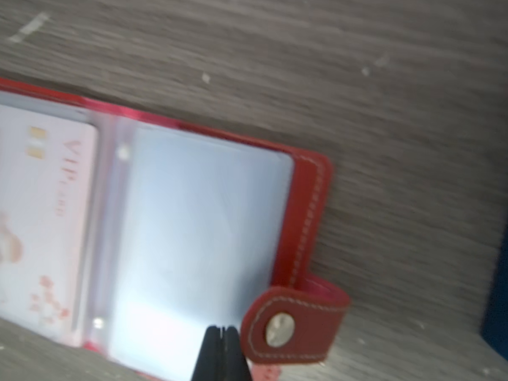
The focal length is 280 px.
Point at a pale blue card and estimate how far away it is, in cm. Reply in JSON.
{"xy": [200, 229], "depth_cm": 10.4}
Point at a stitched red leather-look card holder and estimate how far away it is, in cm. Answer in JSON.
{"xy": [311, 204], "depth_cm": 9.9}
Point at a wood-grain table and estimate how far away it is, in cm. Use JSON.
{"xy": [230, 9], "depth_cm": 10.2}
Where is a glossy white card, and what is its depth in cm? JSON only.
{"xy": [32, 221], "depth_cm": 12.1}
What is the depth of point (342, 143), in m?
0.10
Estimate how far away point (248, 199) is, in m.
0.10
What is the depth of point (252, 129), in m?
0.10
